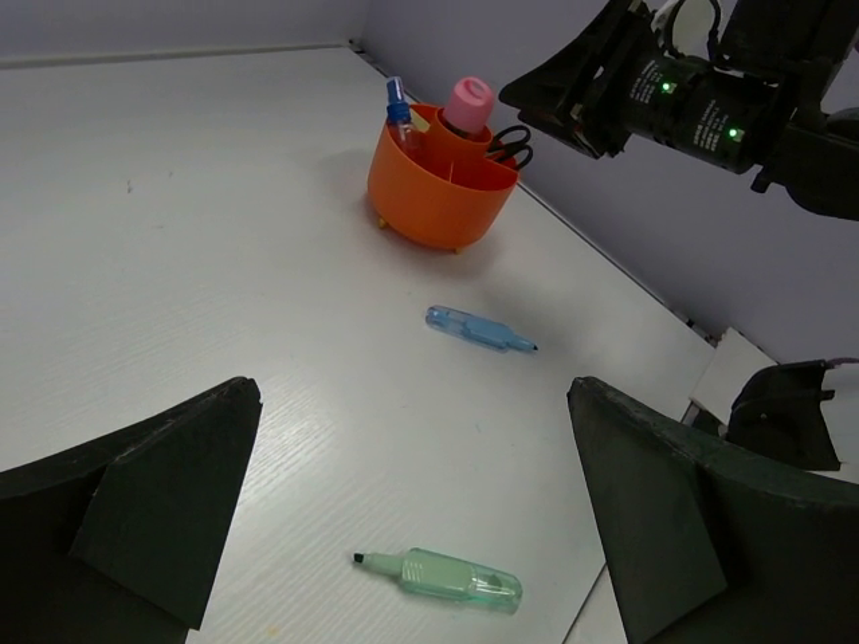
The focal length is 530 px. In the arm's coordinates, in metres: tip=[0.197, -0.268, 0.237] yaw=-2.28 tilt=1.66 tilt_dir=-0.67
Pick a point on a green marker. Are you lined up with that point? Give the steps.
Green marker: at (450, 580)
Where the gripper would land if it went straight down: (283, 613)
Error right in the picture ≈ 0.102 m
Error up in the picture ≈ 0.029 m
Picture right, in the arm's axes = (cos(yaw), sin(yaw)) = (cos(-2.28), sin(-2.28)) = (-0.651, -0.759)
Picture up, in the arm's axes = (-sin(yaw), cos(yaw)) = (0.759, -0.651)
Move = error right × picture right + error up × picture up = 0.102 × (-0.651, -0.759) + 0.029 × (0.759, -0.651) = (-0.044, -0.096) m
New position = tip + move = (0.197, -0.268) + (-0.044, -0.096) = (0.153, -0.364) m
Distance to move = √((-0.044)² + (-0.096)²) = 0.106 m
Lined up (within 0.02 m)? 0.106 ≥ 0.02, so no
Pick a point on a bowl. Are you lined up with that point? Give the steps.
Bowl: at (443, 188)
Where the gripper would land if it went straight down: (283, 613)
Error right in the picture ≈ 0.064 m
Error up in the picture ≈ 0.338 m
Picture right, in the arm's axes = (cos(yaw), sin(yaw)) = (cos(-2.28), sin(-2.28)) = (-0.651, -0.759)
Picture up, in the arm's axes = (-sin(yaw), cos(yaw)) = (0.759, -0.651)
Move = error right × picture right + error up × picture up = 0.064 × (-0.651, -0.759) + 0.338 × (0.759, -0.651) = (0.215, -0.269) m
New position = tip + move = (0.197, -0.268) + (0.215, -0.269) = (0.412, -0.537) m
Distance to move = √(0.215² + (-0.269)²) = 0.344 m
Lined up (within 0.02 m)? 0.344 ≥ 0.02, so no
